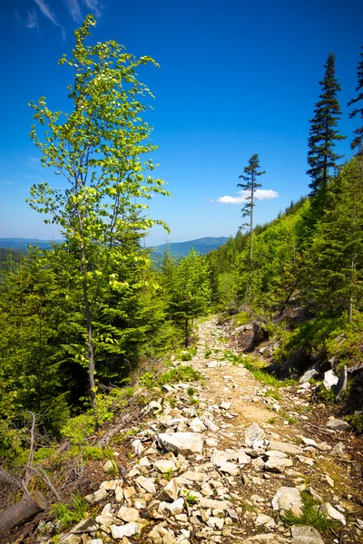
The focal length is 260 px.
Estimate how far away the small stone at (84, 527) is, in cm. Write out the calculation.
Opposite edges: (70, 530), (96, 523)
True size ≈ 34.3 cm
Size in pixels = √((96 - 70)² + (530 - 523)²) = 27 px
Distance from the camera = focal length · true size / size in pixels = 260 · 34.3 / 27 = 330.3 cm
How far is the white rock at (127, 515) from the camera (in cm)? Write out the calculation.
Opposite edges: (116, 514), (139, 514)
True size ≈ 32.1 cm
Size in pixels = 139 - 116 = 23 px
Distance from the camera = focal length · true size / size in pixels = 260 · 32.1 / 23 = 362.9 cm
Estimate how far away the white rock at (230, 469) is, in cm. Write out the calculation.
Opposite edges: (220, 466), (239, 472)
True size ≈ 36.1 cm
Size in pixels = √((239 - 220)² + (472 - 466)²) = 20 px
Distance from the camera = focal length · true size / size in pixels = 260 · 36.1 / 20 = 469.3 cm
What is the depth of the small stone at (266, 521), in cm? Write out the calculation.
Opposite edges: (255, 519), (275, 523)
True size ≈ 28.7 cm
Size in pixels = √((275 - 255)² + (523 - 519)²) = 20 px
Distance from the camera = focal length · true size / size in pixels = 260 · 28.7 / 20 = 373.1 cm
